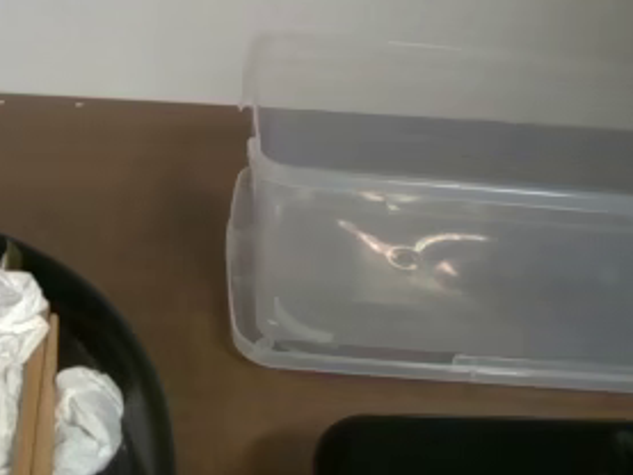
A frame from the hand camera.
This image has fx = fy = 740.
Operator: Distance from camera: which is greater, the point at [517, 460] or the point at [405, 339]?
Robot: Probably the point at [405, 339].
Operator: Who's farther from the camera here, the point at [163, 138] or the point at [172, 339]?
Robot: The point at [163, 138] sits farther back.
Operator: the depth at the point at [252, 23]?
Robot: The depth is 596 mm.
Operator: camera to the point at [620, 279] distance pls
Robot: Around 352 mm.
Operator: Report the depth value at the point at [321, 348].
Robot: Approximately 365 mm.
Operator: What's the 3D distance the point at [163, 138] to the point at [252, 23]?
Robot: My estimate is 125 mm.
Operator: What's the length of the vector from the point at [405, 339] to the point at [517, 460]?
Robot: 87 mm or so.
Operator: dist the point at [620, 279] to the point at [172, 339]?
Robot: Roughly 211 mm.
